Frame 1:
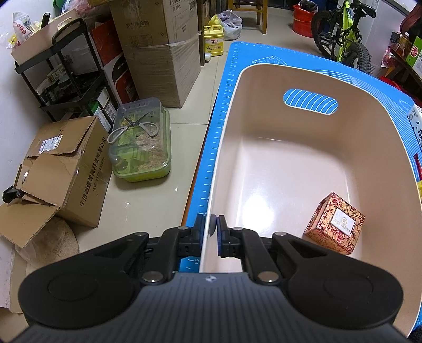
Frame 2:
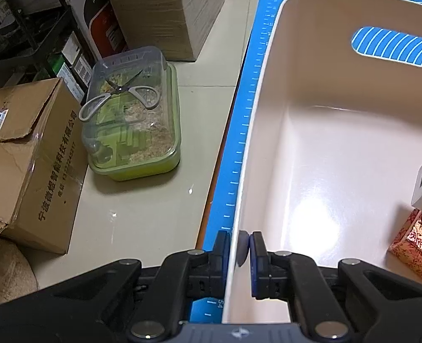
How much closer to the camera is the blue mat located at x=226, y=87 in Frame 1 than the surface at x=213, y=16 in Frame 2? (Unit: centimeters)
67.5 cm
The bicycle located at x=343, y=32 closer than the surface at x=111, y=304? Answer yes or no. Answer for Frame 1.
no
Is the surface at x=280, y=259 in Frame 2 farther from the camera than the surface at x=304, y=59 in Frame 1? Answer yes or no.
no
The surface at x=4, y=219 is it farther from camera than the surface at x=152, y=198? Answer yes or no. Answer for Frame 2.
no
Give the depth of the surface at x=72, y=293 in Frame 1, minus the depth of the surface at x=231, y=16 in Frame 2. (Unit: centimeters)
-102.1 cm
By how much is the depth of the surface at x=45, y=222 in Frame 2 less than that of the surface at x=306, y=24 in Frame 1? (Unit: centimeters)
74.0 cm
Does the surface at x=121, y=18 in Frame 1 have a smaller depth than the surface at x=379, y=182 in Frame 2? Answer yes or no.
no
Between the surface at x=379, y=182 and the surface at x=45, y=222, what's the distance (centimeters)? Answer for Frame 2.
66.2 cm
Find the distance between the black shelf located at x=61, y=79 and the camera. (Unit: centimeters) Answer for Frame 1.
58.2 cm
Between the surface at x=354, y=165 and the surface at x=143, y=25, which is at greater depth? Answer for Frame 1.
the surface at x=143, y=25
